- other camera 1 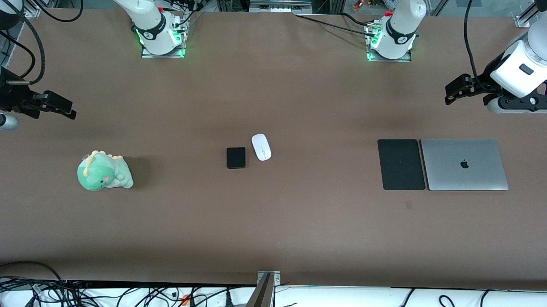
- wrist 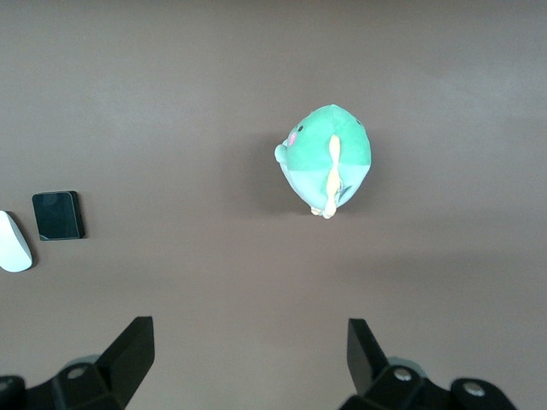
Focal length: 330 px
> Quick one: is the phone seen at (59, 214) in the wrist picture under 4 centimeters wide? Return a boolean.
False
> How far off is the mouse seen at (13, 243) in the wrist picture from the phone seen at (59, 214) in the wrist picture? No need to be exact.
Estimated: 11 centimeters.
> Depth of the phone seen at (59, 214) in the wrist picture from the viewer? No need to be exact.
It's roughly 57 centimeters from the lens.
